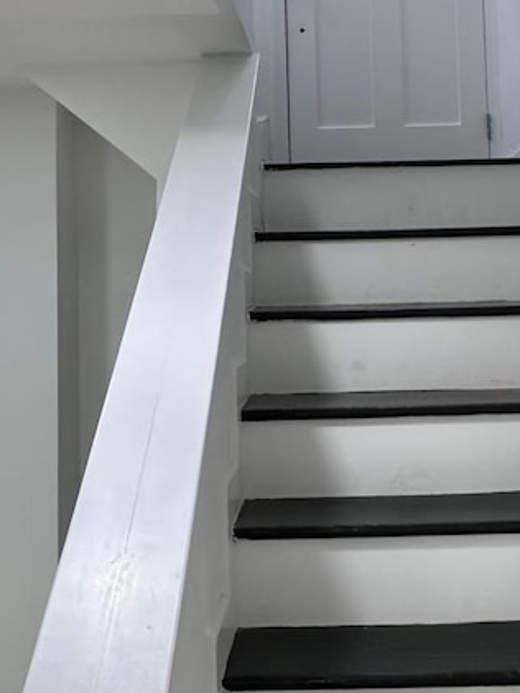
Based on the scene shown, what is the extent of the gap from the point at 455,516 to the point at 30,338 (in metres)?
1.84

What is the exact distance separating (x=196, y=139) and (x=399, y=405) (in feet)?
2.80

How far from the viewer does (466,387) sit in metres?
2.38

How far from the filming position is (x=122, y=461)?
1575 mm

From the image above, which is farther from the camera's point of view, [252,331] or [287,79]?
[287,79]

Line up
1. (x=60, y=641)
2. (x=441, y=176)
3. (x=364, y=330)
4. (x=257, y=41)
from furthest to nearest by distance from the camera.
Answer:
1. (x=257, y=41)
2. (x=441, y=176)
3. (x=364, y=330)
4. (x=60, y=641)

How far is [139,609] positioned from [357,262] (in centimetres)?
147

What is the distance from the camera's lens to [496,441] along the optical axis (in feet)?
7.01

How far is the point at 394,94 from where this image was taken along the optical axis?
398 centimetres

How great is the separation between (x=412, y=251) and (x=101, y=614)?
1.53 m

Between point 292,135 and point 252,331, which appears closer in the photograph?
point 252,331

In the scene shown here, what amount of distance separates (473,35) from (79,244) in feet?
6.12

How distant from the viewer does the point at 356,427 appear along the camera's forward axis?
2.16 meters

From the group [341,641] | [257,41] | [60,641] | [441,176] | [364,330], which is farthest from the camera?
[257,41]

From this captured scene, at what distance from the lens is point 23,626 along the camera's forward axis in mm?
3408

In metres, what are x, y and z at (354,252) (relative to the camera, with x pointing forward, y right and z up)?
(2.65, 0.26, 0.26)

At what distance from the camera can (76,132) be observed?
345 centimetres

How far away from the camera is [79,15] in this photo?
2279 millimetres

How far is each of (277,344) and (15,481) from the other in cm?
137

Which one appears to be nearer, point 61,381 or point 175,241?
point 175,241

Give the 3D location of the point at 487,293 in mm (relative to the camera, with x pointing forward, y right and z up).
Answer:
(2610, 626, 143)

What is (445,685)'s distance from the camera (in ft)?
5.70

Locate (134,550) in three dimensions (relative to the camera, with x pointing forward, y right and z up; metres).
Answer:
(1.43, -0.17, -0.28)
